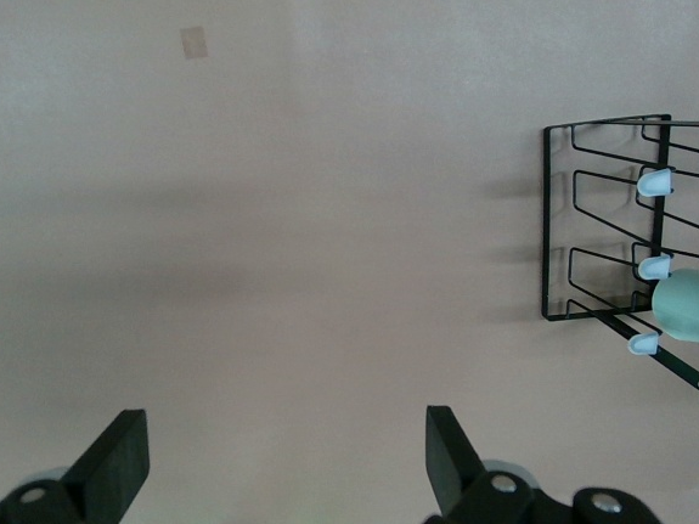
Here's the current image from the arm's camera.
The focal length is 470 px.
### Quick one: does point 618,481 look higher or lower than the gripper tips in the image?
lower

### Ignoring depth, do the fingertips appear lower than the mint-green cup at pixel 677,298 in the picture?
yes

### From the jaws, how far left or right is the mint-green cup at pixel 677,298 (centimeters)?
right 31.5

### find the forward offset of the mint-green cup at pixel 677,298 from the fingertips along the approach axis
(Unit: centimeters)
23.3

